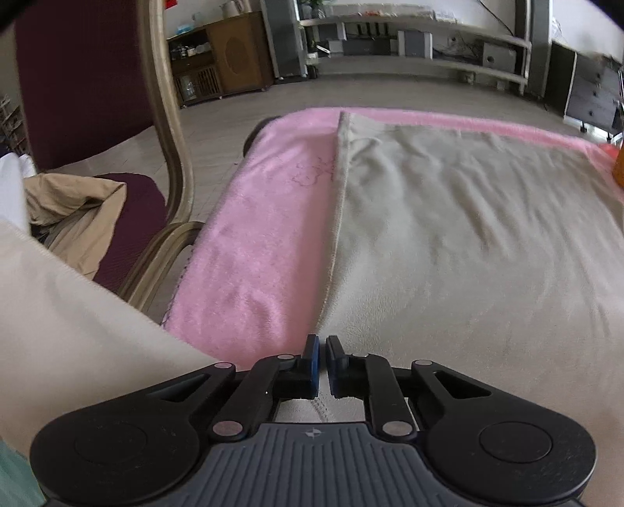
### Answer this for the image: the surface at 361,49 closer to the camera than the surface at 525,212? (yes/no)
No

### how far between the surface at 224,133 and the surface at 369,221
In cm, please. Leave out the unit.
145.0

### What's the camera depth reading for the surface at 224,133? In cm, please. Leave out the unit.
137.7

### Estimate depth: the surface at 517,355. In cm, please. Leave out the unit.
14.6

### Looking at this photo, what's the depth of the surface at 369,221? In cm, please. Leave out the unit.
23.4

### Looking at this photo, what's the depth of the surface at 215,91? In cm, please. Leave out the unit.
177.5

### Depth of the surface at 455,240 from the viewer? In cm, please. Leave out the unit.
20.9

